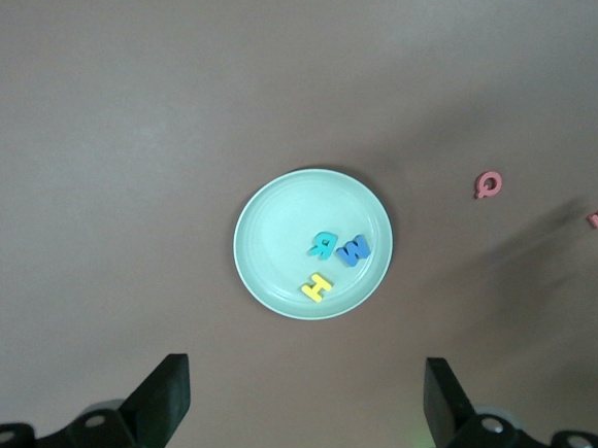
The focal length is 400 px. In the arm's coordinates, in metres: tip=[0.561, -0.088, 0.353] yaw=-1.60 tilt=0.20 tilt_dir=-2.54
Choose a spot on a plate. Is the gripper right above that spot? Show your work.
Plate: at (290, 225)
Spot straight below the gripper: (291, 209)
Error right in the image ≈ -0.003 m
Error up in the image ≈ -0.020 m
Image right, in the arm's axes = (cos(yaw), sin(yaw)) = (cos(-1.60), sin(-1.60)) = (-0.029, -1.000)
Image up, in the arm's axes = (-sin(yaw), cos(yaw)) = (1.000, -0.029)
Move = error right × image right + error up × image up = -0.003 × (-0.029, -1.000) + (-0.020) × (1.000, -0.029) = (-0.020, 0.004) m
Goal = tip + move = (0.561, -0.088) + (-0.020, 0.004) = (0.541, -0.084) m
Distance to move = √((-0.020)² + 0.004²) = 0.02040 m
Lined up (within 0.02 m)? 0.02040 ≥ 0.02, so no
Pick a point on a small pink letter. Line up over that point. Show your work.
Small pink letter: at (487, 188)
Spot straight below the gripper: (291, 209)
Error right in the image ≈ 0.260 m
Error up in the image ≈ 0.016 m
Image right, in the arm's axes = (cos(yaw), sin(yaw)) = (cos(-1.60), sin(-1.60)) = (-0.029, -1.000)
Image up, in the arm's axes = (-sin(yaw), cos(yaw)) = (1.000, -0.029)
Move = error right × image right + error up × image up = 0.260 × (-0.029, -1.000) + 0.016 × (1.000, -0.029) = (0.008, -0.260) m
Goal = tip + move = (0.561, -0.088) + (0.008, -0.260) = (0.569, -0.348) m
Distance to move = √(0.008² + (-0.260)²) = 0.260 m
Lined up already (within 0.02 m)? 0.260 ≥ 0.02, so no
